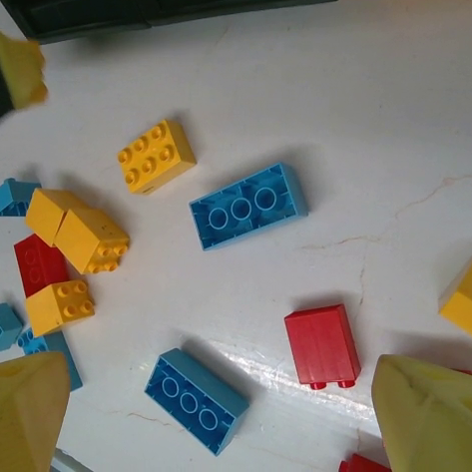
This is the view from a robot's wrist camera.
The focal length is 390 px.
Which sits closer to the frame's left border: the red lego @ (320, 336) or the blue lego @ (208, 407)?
The blue lego.
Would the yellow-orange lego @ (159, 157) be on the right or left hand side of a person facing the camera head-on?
Right.
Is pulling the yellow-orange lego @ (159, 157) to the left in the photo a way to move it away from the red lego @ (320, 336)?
Yes.
